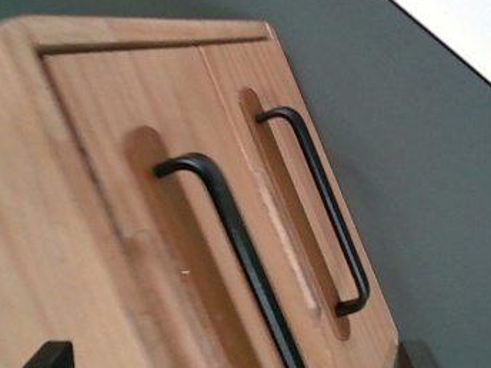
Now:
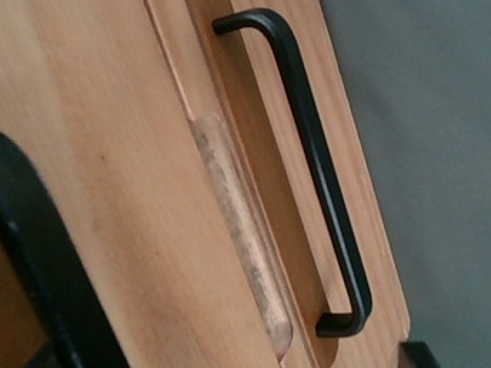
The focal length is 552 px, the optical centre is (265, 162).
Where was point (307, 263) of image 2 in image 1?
[324, 267]
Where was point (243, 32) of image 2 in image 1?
[271, 121]
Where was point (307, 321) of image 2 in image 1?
[329, 305]
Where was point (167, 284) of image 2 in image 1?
hidden
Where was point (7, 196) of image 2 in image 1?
[213, 177]
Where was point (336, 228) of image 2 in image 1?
[341, 234]
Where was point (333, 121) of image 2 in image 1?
hidden
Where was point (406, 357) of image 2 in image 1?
on the gripper
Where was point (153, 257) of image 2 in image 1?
hidden
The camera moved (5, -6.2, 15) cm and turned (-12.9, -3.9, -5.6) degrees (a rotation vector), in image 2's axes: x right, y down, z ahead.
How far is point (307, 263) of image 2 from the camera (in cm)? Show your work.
In image 1: (324, 267)
Lens distortion: small
Corrected for the turn = (324, 267) rotated by (12.9, 3.9, 5.6) degrees = (357, 149)
Shift in y = 149 − 263 = -114 px
Pixels from centre = 149 − 162 = -13 px
Depth = (focal length × move down − pixels from centre × move ahead) / shift = (552 × (-6.2) − (-13) × 15) / (-114) = (-3422.4 − (-195)) / (-114) = -3227.4 / (-114) = 28.3 cm
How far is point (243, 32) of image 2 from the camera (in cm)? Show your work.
In image 1: (271, 121)
Lens distortion: small
Corrected for the turn = (271, 121) rotated by (12.9, 3.9, 5.6) degrees = (320, -6)
Shift in x = 320 − 243 = 77 px
Pixels from centre = 320 − 265 = 55 px
Depth = (focal length × move right − pixels from centre × move ahead) / shift = (552 × 5 − 55 × 15) / 77 = (2760 − 825) / 77 = 1935 / 77 = 25.1 cm
